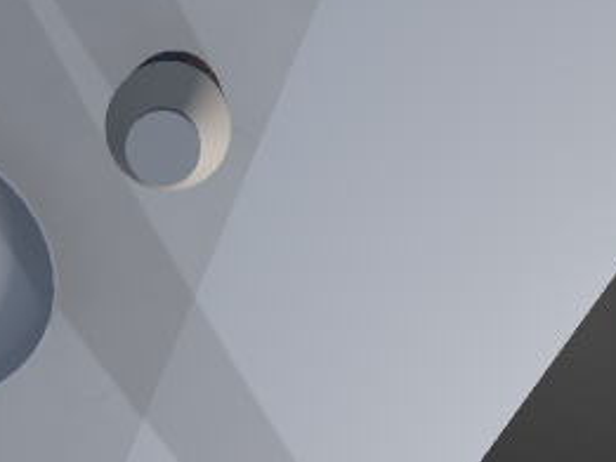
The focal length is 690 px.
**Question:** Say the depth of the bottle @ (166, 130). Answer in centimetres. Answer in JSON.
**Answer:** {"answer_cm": 27.3}

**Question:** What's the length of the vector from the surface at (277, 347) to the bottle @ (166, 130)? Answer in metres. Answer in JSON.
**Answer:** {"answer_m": 0.254}

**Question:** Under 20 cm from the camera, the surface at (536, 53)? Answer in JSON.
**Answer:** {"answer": false}

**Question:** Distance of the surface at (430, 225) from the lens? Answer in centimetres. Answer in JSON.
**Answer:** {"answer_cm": 48.2}

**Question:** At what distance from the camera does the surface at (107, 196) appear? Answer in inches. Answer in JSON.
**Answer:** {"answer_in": 17.3}

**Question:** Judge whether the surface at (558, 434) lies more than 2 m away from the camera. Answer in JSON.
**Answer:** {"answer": false}

